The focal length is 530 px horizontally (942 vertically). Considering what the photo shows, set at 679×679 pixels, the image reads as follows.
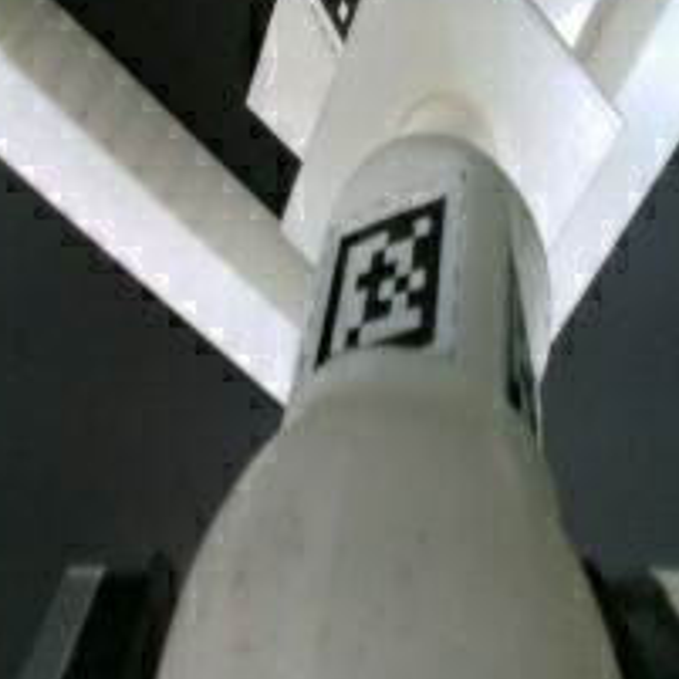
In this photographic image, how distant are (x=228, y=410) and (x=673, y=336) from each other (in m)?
0.183

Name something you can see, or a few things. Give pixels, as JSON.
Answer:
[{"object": "bulb", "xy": [393, 322]}]

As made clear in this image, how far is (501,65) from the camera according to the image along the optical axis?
4.63 inches

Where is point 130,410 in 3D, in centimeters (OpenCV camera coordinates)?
(-9.5, 1.8, 24.1)

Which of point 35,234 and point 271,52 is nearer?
point 271,52

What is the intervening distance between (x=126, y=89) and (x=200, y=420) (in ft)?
0.294

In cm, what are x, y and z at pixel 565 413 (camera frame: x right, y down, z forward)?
(9.6, 1.8, 22.7)

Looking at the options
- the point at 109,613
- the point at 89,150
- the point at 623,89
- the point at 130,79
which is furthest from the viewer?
the point at 130,79

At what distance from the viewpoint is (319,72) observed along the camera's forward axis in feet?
0.559

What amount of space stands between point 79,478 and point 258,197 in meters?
0.130

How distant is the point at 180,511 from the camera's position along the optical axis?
0.262 metres

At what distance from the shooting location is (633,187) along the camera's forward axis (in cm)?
15.4

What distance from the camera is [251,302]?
0.597ft

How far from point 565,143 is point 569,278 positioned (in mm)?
51

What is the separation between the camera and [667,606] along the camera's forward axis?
0.084 metres

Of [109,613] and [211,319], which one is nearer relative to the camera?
[109,613]

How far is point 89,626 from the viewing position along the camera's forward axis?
0.279 ft

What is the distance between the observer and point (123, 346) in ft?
0.753
